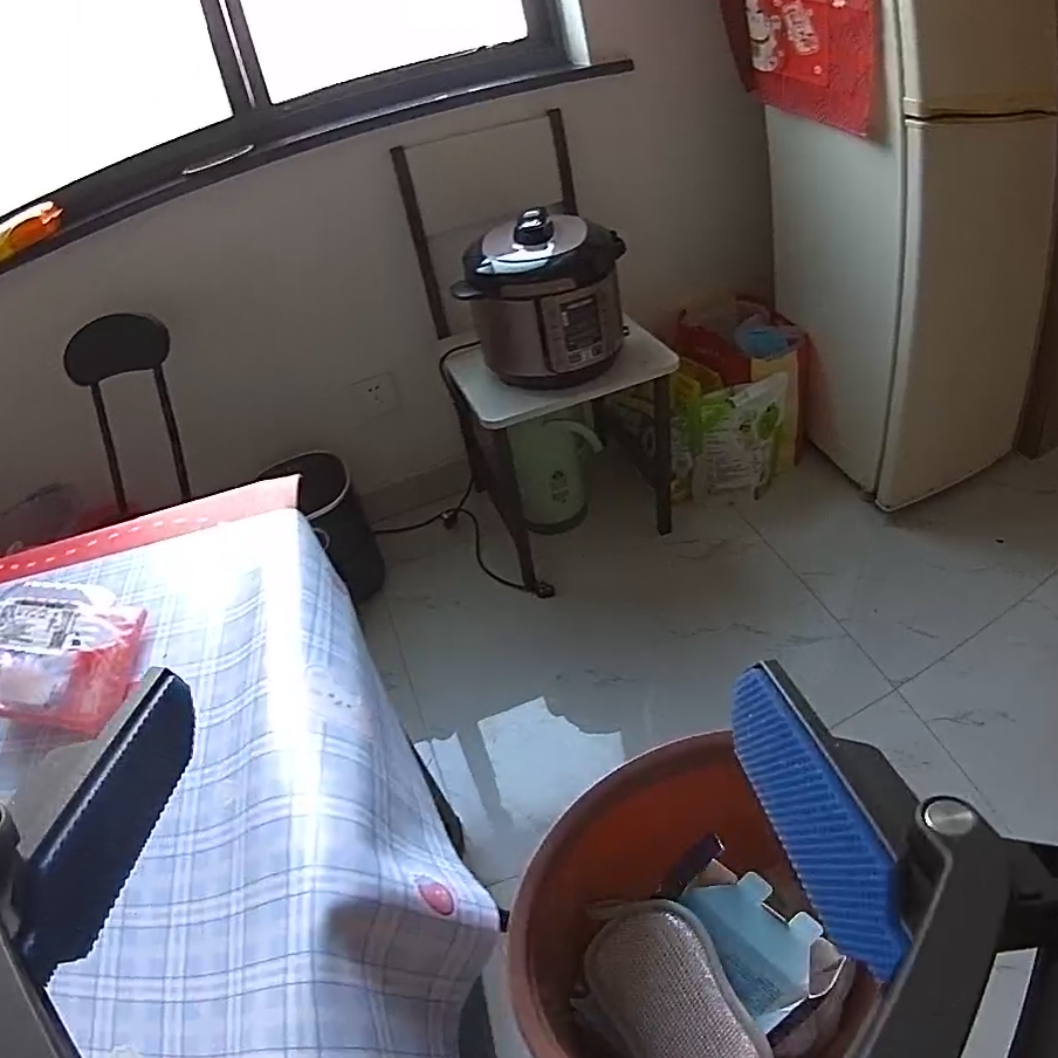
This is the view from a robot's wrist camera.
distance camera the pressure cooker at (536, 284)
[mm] 1135 mm.
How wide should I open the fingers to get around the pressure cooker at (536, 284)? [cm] 28.7 cm.
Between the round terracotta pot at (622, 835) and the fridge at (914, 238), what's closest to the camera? The round terracotta pot.
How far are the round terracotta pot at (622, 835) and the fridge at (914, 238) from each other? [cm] 111.6 cm.
